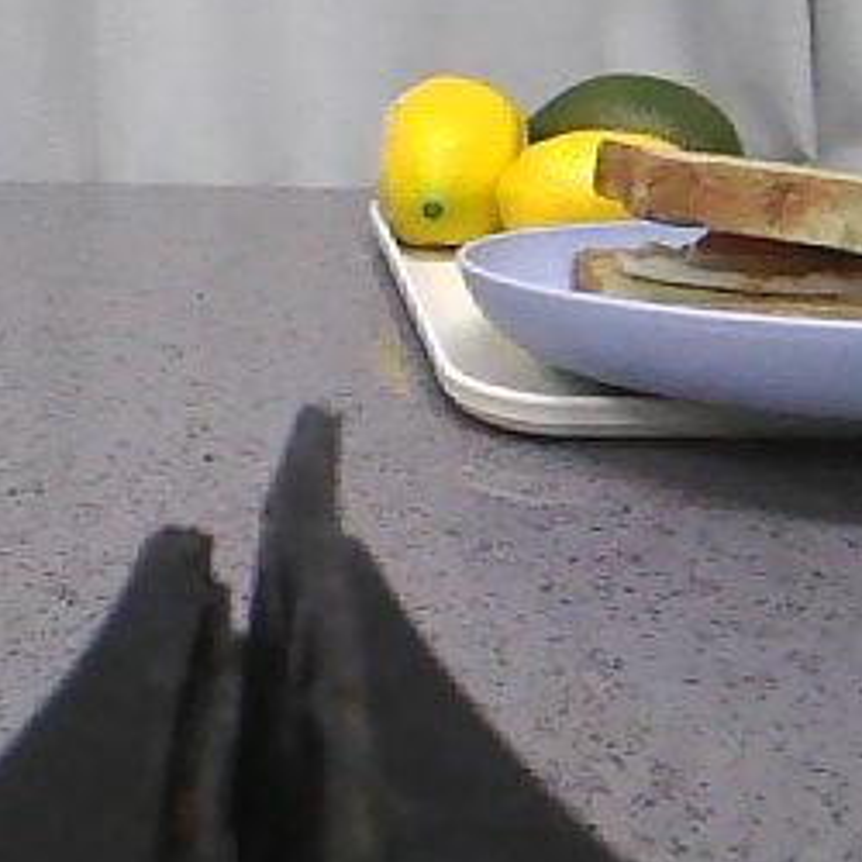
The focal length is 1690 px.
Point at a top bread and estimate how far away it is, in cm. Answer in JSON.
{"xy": [670, 187], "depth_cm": 46.6}
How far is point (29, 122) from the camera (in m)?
0.794
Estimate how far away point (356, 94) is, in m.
0.800
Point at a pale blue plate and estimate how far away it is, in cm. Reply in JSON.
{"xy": [718, 360], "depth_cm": 42.7}
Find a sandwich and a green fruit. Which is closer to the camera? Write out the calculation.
Sandwich: at (801, 239), depth: about 46.6 cm
Green fruit: at (656, 105), depth: about 67.0 cm
Depths: 46.6 < 67.0
Closer to the camera: sandwich
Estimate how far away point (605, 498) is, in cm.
45.1
